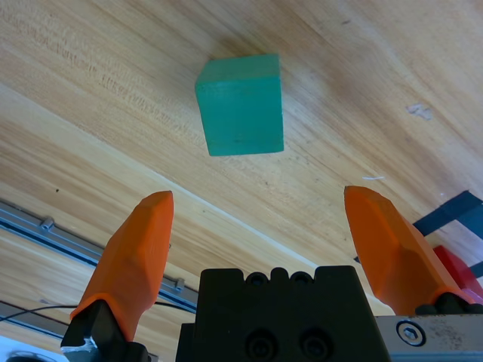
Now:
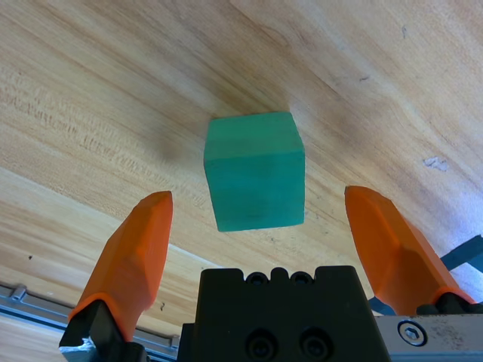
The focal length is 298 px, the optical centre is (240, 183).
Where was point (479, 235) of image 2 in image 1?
[467, 190]
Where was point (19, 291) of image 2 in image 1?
[48, 222]
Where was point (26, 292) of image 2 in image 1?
[53, 224]
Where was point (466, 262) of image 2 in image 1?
[456, 219]
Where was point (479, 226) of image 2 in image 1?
[467, 180]
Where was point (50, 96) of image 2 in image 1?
[75, 36]
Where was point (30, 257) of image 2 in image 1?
[57, 190]
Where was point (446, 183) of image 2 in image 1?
[430, 132]
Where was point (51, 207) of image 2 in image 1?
[75, 143]
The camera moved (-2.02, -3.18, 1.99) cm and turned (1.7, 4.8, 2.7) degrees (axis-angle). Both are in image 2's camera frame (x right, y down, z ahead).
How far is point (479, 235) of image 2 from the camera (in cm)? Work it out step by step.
Same point in image 1: (467, 190)
Lens distortion: small
Without the rotation = (467, 190) rotated by (-1.7, -4.8, -2.7) degrees = (430, 189)
Disparity in x = 430 - 479 = -49 px
Pixels from centre = 430 - 240 = 190 px
Depth = (focal length * move right - pixels from centre * move ahead) / disparity = (298 * (-2.02) - 190 * 1.99) / (-49) = (-601.96 - 378.1) / (-49) = -980.06 / (-49) = 20.0 cm
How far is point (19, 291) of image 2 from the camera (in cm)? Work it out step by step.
Same point in image 1: (48, 222)
Lens distortion: small
Without the rotation = (48, 222) rotated by (-1.7, -4.8, -2.7) degrees = (12, 244)
Disparity in y = 244 - 291 = -47 px
Pixels from centre = 244 - 183 = 61 px
Depth = (focal length * move down - pixels from centre * move ahead) / disparity = (298 * (-3.18) - 61 * 1.99) / (-47) = (-947.64 - 121.39) / (-47) = -1069.03 / (-47) = 22.7 cm
